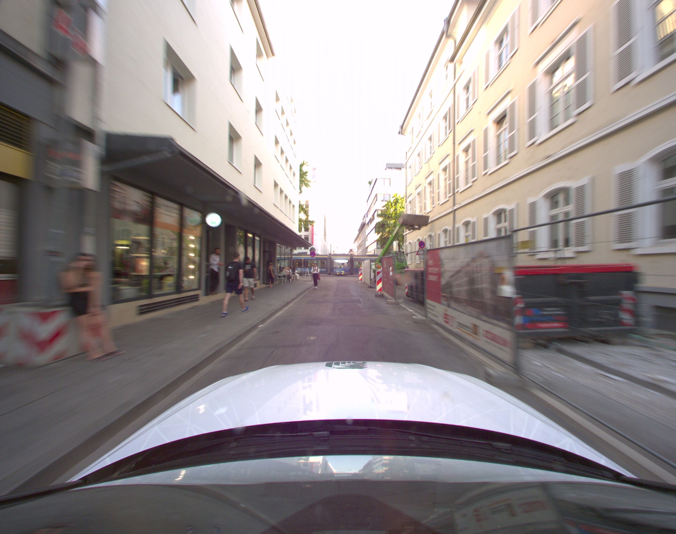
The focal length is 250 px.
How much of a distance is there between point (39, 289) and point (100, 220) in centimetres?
164

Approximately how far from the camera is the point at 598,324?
476cm

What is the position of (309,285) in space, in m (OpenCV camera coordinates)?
(-2.40, 1.42, 18.34)

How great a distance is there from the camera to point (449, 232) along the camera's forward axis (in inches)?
654

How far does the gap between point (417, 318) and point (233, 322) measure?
4775mm

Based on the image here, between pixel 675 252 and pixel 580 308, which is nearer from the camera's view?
pixel 580 308

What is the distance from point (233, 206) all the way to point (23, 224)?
587 cm

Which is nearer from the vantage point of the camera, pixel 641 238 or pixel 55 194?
pixel 55 194

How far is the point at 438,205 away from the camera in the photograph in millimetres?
17857

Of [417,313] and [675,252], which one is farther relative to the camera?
[417,313]

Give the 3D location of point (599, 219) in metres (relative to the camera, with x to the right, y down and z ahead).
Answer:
(6.77, -1.21, 6.66)

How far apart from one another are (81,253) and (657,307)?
10853 millimetres

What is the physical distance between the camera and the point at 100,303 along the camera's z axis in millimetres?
3991

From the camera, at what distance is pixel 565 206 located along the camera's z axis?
8.12 m

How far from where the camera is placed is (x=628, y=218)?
19.6ft

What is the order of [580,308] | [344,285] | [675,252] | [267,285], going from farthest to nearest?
1. [344,285]
2. [267,285]
3. [675,252]
4. [580,308]

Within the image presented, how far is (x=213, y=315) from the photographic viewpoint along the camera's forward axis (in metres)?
7.00

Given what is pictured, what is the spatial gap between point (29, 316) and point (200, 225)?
5631 millimetres

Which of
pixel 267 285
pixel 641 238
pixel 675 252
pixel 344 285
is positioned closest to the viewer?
pixel 675 252

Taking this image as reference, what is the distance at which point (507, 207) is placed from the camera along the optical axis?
10.4 metres

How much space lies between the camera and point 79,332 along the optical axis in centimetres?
387

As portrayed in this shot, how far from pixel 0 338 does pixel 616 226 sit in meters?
11.9

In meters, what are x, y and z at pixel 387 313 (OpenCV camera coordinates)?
(1.41, 1.52, 8.04)
